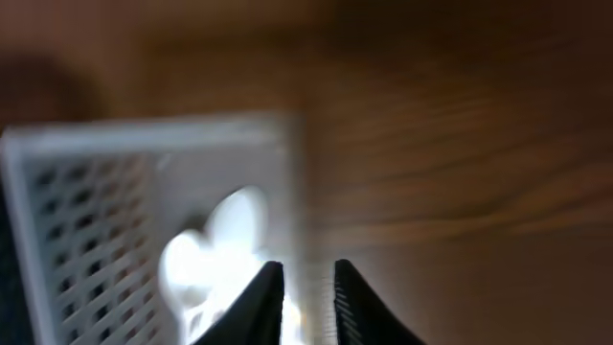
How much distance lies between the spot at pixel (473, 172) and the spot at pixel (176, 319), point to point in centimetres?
Just about 23.8 centimeters.

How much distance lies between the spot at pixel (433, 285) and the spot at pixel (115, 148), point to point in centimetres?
They're about 24.5 centimeters apart.

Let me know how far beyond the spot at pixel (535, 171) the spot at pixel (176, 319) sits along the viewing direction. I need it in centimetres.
3.4 centimeters farther.

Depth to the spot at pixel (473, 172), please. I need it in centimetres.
About 20.4 centimeters from the camera.

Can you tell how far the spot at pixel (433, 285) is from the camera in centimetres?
Maybe 21.7 centimeters.

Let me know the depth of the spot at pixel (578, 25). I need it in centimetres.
Roughly 18.6 centimeters from the viewpoint.

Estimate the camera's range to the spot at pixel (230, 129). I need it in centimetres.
Looks like 21.5 centimeters.

